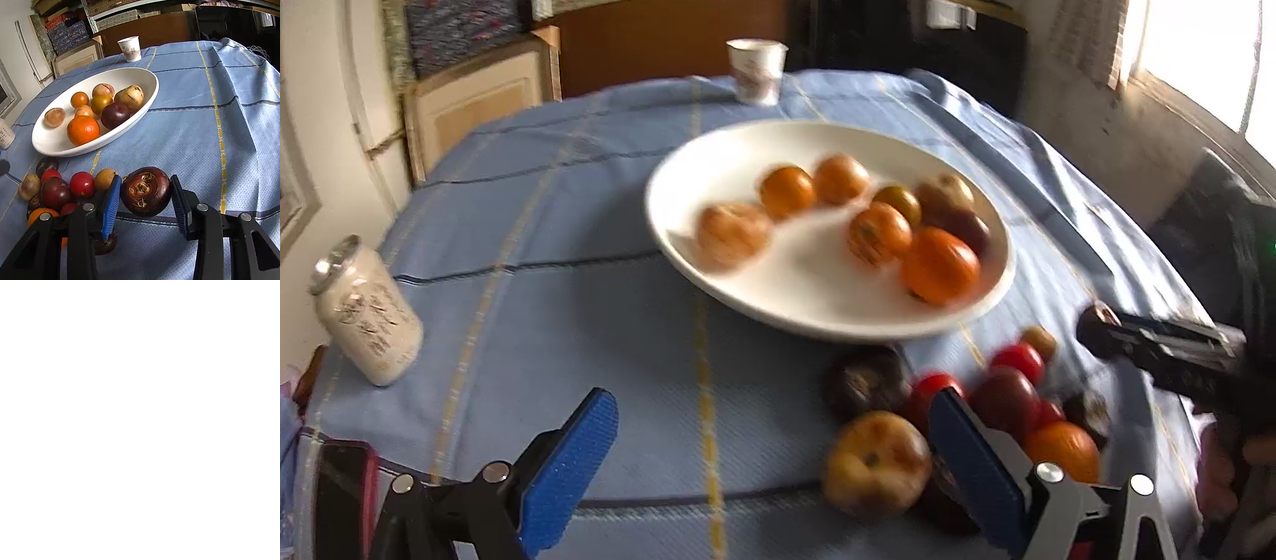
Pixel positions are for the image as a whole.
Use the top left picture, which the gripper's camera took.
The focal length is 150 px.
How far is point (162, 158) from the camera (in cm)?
17.2
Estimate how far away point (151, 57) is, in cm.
45.1
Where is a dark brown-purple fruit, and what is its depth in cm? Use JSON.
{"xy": [145, 194], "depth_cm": 10.5}
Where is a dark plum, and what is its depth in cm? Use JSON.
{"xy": [115, 115], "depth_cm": 18.6}
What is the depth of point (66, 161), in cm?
20.8
